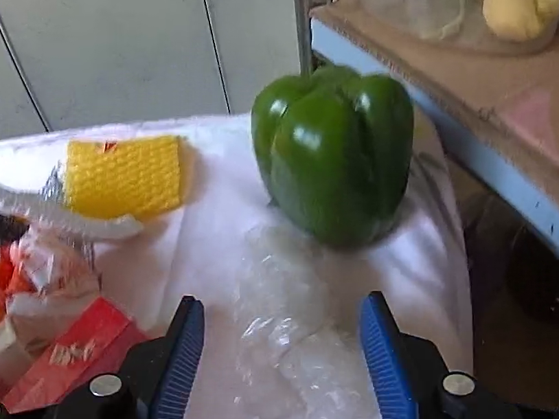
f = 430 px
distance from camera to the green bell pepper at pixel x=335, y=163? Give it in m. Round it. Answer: 0.18
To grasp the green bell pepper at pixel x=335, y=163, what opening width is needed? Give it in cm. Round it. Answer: 8
